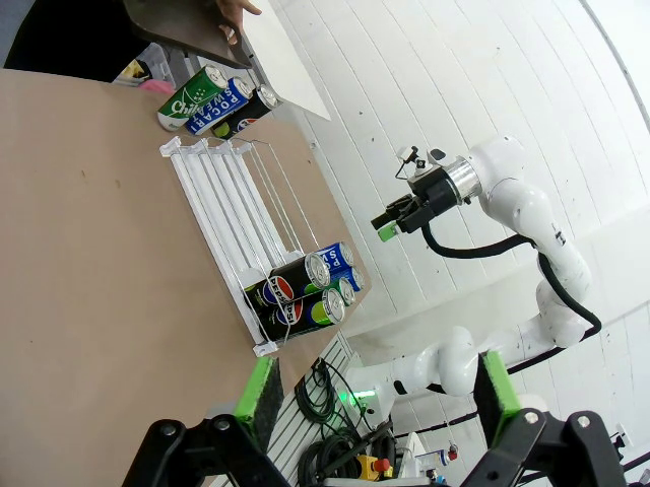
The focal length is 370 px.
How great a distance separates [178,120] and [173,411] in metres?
0.452

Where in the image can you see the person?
(236, 9)

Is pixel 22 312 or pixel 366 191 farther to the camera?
pixel 366 191

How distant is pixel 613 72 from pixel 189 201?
90.92 inches

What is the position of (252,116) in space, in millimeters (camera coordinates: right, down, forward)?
(-140, -257, 684)

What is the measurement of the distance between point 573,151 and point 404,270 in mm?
1214

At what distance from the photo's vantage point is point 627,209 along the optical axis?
5.217 feet

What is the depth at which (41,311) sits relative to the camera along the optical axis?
0.293 meters

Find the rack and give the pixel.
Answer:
(229, 198)

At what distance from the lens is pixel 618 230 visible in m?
1.632

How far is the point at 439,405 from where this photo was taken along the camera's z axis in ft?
6.819

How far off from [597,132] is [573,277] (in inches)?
60.27

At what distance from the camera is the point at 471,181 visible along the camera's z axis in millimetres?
644

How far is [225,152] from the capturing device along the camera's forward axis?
0.704 metres

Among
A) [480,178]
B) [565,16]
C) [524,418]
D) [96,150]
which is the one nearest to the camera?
[524,418]

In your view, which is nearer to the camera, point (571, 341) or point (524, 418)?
point (524, 418)

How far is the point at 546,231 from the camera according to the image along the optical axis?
2.003ft

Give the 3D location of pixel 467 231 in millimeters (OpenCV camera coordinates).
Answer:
(801, -86, 1948)

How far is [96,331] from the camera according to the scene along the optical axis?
34.7 centimetres
